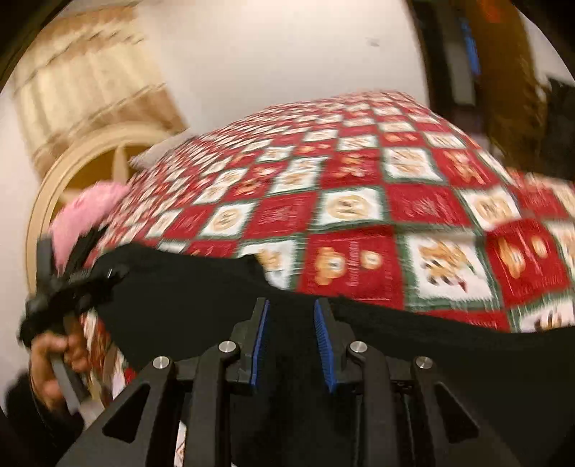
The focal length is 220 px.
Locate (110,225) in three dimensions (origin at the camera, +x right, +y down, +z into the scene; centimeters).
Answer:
(-69.3, -8.5, 64.5)

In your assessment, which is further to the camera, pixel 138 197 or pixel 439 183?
pixel 138 197

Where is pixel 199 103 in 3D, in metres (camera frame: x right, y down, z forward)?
(-0.965, -1.541, 1.849)

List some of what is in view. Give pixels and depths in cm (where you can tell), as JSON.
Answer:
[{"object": "quilted bed", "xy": [352, 223], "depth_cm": 23.5}, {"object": "black pants", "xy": [479, 365]}]

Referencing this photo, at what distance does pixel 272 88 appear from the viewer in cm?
172.9

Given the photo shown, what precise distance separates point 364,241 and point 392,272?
47mm

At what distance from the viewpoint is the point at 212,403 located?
0.049 meters

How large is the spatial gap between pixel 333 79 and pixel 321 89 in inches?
6.34

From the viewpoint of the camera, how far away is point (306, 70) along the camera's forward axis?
157.8 cm

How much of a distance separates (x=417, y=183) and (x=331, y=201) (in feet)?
0.406

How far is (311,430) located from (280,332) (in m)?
0.080

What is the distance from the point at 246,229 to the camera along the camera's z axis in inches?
11.86

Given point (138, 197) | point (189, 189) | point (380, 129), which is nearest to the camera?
point (380, 129)

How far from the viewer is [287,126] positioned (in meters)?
0.711

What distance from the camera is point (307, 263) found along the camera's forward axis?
0.218 meters

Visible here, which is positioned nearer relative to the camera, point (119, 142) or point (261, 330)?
point (261, 330)

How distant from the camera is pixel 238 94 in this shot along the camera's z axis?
1783 millimetres

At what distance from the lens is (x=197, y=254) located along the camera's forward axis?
29.3 cm
